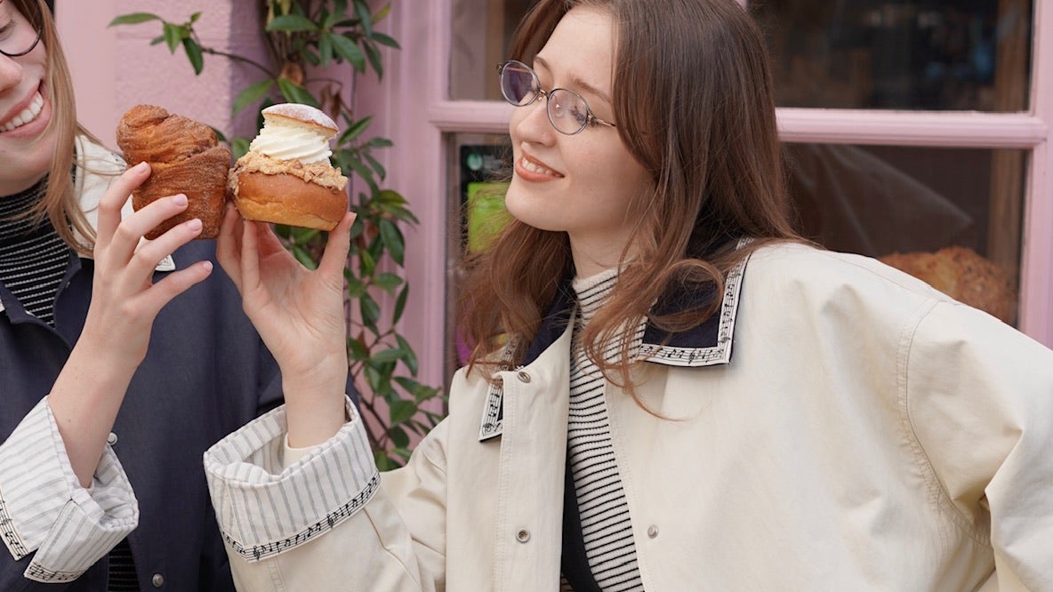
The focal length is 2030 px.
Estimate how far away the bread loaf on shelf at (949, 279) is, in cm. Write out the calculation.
Opposite edges: (880, 256), (1013, 324)
Real size: about 22.9 cm
Apparent size = sqrt((1013 - 880)^2 + (324 - 256)^2) = 149 px
Depth = focal length * real size / apparent size = 2030 * 22.9 / 149 = 312.0 cm
